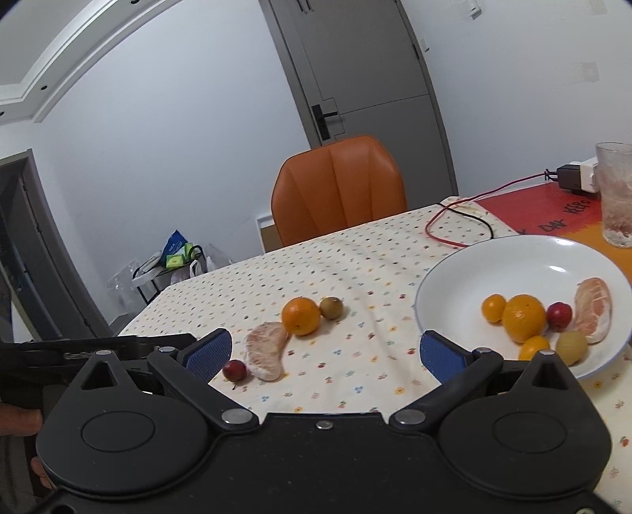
- So how far away from us is the spot at 243,502 in this picture?
- 3.4 cm
- So how far away from us is the spot at 474,214 in this picture?
- 46.4 cm
- Give me the depth of the spot at 520,295.
- 20.3 cm
- Distance of the spot at 447,78 from the lens?
- 134.2 cm
- How far off is the spot at 447,78 from the spot at 474,214?
- 137.0 cm
- Could you figure out which of the spot at 193,367 and the spot at 241,44 is farther away?
- The spot at 241,44
- camera to the spot at 504,320 distance pls
- 20.4 cm
- How far is the spot at 193,367 from the spot at 241,44?
- 211.8 cm
